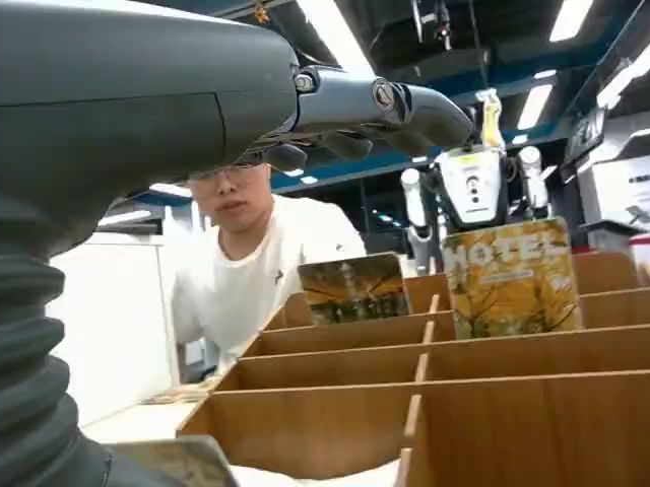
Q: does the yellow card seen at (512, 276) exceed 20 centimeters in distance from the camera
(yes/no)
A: No.
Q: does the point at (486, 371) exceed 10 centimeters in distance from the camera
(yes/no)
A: Yes.
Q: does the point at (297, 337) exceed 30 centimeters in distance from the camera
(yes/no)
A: No.
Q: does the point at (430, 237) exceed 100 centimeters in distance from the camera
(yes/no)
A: Yes.
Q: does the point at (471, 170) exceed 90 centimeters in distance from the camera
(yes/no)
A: Yes.
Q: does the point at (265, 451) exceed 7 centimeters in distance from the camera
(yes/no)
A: Yes.
